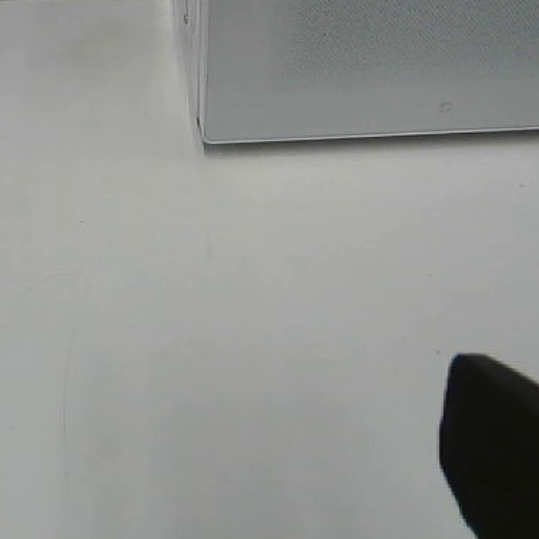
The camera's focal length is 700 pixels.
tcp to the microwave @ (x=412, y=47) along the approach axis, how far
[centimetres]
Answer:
34.4 centimetres or so.
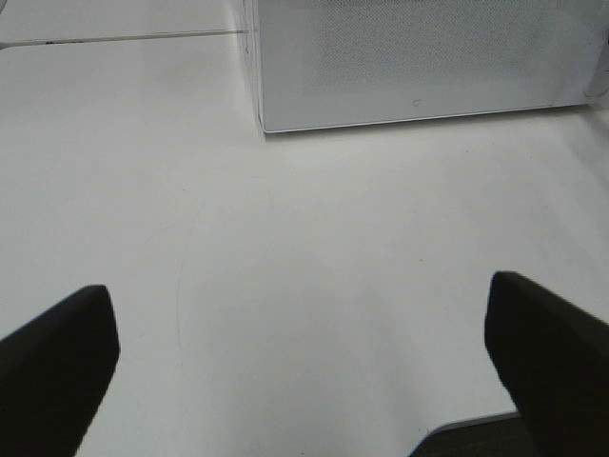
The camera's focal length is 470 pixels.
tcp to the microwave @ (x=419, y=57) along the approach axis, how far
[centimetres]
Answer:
40.2 centimetres or so.
